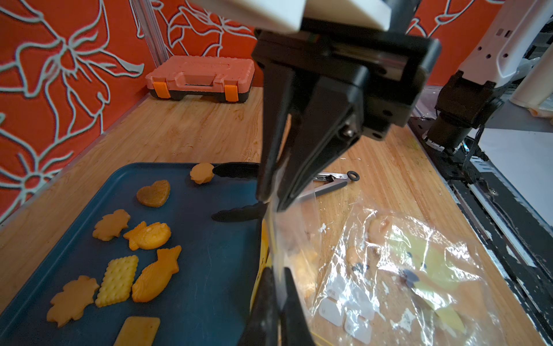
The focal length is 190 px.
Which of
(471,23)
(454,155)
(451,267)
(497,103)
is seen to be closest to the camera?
(451,267)

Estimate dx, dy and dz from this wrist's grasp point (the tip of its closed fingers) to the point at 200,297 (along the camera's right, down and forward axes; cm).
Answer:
(-9.2, 9.2, 13.0)

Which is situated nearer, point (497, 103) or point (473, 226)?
point (473, 226)

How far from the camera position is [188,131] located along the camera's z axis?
0.456 metres

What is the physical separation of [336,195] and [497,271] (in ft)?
0.741

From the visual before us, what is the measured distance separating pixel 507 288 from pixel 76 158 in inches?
29.72

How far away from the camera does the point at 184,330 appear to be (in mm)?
205

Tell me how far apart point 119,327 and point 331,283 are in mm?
240

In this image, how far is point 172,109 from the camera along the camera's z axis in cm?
51.8

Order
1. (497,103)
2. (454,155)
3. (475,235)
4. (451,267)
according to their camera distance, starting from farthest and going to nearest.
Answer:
(454,155) > (497,103) > (475,235) > (451,267)

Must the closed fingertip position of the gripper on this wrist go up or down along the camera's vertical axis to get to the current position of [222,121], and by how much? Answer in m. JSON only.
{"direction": "up", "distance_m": 0.158}

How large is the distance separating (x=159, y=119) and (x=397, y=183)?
1.813 ft

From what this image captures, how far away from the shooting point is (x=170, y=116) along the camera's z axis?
0.497 metres

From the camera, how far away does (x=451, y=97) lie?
36.6 cm

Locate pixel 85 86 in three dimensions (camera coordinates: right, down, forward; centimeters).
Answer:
(-42.9, -16.6, 42.4)

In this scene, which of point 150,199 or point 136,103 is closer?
point 150,199

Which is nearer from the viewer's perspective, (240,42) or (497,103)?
(497,103)

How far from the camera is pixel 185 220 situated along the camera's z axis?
0.292m

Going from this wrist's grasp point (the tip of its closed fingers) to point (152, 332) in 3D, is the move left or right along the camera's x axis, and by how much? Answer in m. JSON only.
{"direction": "left", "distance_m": 0.132}

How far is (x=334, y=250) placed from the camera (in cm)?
27.3

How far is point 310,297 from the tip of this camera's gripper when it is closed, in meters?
0.169

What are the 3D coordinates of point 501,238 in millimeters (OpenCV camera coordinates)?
(336, 101, 293)

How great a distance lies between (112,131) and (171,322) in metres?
0.427

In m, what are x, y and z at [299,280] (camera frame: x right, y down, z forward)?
(0.024, 0.130, 0.236)

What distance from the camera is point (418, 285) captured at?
243 mm

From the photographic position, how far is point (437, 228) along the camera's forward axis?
29.9 centimetres

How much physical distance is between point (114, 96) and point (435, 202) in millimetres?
748
